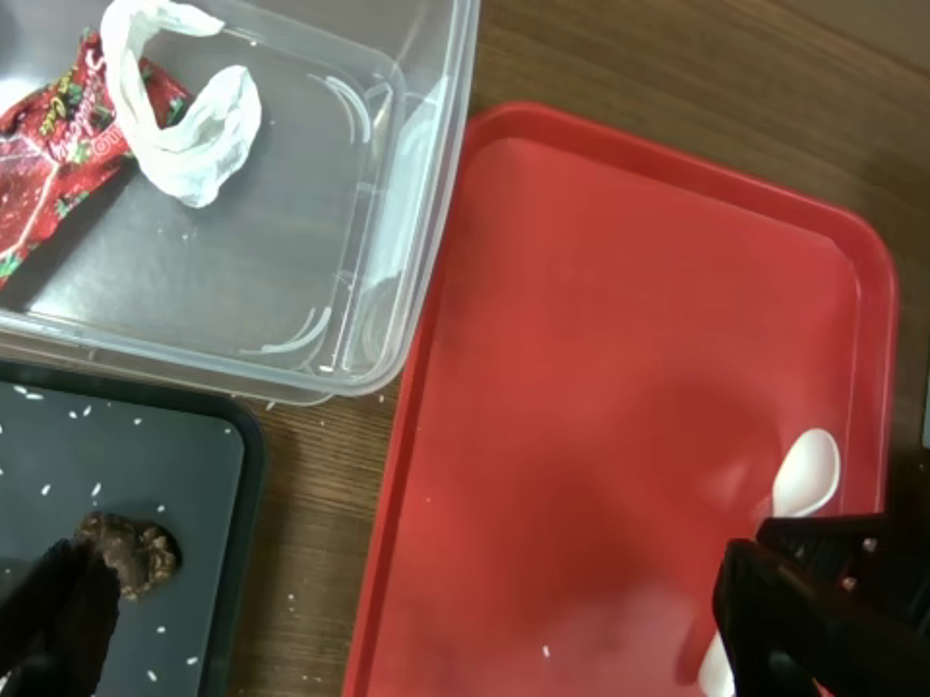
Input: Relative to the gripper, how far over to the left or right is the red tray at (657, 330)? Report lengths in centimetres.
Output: Probably 13.9 cm to the right.
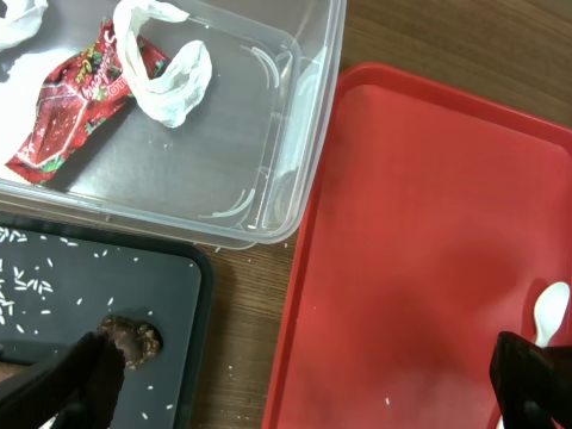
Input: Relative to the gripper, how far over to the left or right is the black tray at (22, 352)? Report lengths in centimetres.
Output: Probably 19.3 cm to the left.
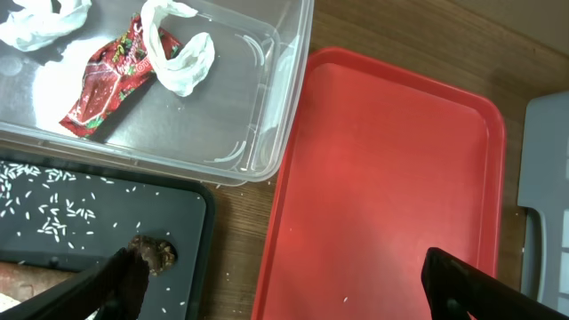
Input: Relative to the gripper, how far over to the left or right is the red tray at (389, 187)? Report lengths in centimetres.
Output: Probably 12.8 cm to the right.
